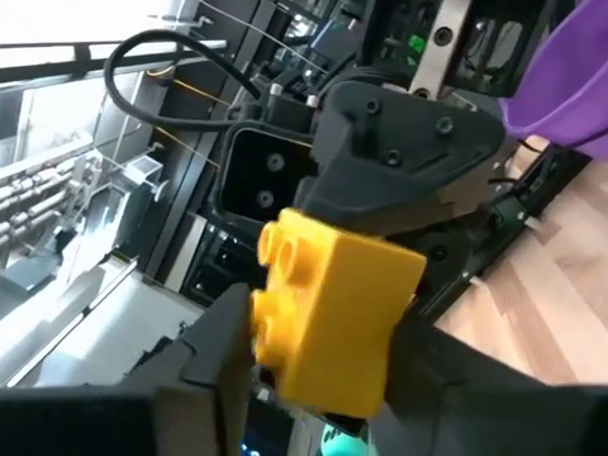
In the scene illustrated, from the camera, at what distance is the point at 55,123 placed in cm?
318.7

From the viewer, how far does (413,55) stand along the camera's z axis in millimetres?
157

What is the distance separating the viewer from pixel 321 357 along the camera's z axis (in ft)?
0.258

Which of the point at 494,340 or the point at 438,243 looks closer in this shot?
the point at 438,243

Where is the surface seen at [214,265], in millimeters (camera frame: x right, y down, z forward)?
(-1218, 508, 5488)

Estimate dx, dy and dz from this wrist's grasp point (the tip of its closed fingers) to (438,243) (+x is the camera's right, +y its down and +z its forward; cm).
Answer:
(5.2, -1.4, 5.6)

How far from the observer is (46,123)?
308.0cm

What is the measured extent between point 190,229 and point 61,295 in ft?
5.462

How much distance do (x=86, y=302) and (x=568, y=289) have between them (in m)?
5.041

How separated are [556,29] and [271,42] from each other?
4.152 metres

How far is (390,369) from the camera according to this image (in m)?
0.080

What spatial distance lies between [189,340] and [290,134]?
0.438ft

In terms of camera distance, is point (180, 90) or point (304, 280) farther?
point (180, 90)

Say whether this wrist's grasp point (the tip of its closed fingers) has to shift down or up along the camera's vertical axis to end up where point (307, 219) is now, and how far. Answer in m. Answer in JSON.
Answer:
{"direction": "up", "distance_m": 0.022}

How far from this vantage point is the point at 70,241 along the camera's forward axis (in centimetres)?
392.8

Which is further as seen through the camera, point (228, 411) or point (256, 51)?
point (256, 51)

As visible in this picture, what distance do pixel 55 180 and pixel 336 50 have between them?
8.756 feet

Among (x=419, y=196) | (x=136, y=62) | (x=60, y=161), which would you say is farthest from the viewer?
(x=60, y=161)

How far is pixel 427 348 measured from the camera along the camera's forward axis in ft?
0.233

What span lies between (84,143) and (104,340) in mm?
2237

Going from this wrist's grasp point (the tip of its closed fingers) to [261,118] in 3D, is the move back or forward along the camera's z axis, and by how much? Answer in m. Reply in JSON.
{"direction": "forward", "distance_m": 0.082}

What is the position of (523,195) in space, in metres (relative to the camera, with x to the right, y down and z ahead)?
(0.293, -0.043, 0.576)

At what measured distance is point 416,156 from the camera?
0.452ft

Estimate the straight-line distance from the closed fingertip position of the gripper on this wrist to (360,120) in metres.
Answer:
0.067

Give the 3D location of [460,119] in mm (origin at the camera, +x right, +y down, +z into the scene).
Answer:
(49, -34, 133)

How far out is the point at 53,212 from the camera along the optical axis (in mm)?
3742

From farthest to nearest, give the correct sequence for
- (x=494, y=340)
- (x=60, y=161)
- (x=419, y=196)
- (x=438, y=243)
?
(x=60, y=161) > (x=494, y=340) > (x=438, y=243) > (x=419, y=196)
